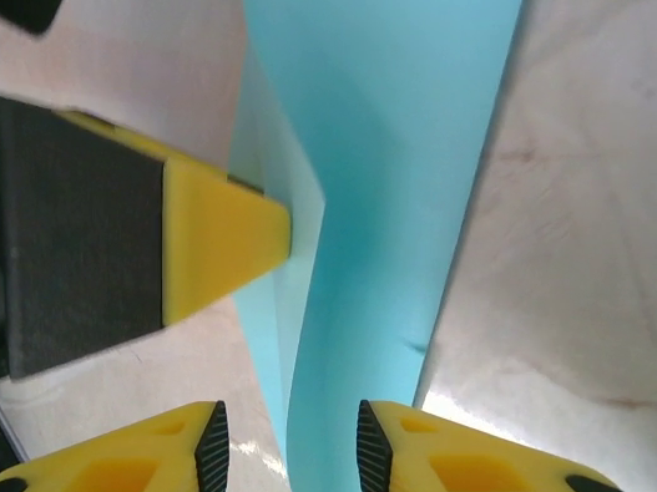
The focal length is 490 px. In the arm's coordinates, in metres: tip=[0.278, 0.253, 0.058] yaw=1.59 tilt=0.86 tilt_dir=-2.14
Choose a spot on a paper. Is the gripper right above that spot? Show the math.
Paper: at (378, 57)
Where the gripper would land: (424, 369)
Error right in the image ≈ -0.011 m
Error up in the image ≈ 0.084 m
Image right, in the arm's axes = (cos(yaw), sin(yaw)) = (cos(1.59), sin(1.59)) = (-0.019, 1.000)
Image up, in the arm's axes = (-sin(yaw), cos(yaw)) = (-1.000, -0.019)
Move = error right × image right + error up × image up = -0.011 × (-0.019, 1.000) + 0.084 × (-1.000, -0.019) = (-0.084, -0.013) m
Target = tip + move = (0.278, 0.253) + (-0.084, -0.013) = (0.194, 0.240) m
Length of the move = √((-0.084)² + (-0.013)²) = 0.085 m
Lined up (within 0.02 m)? 0.085 ≥ 0.02, so no
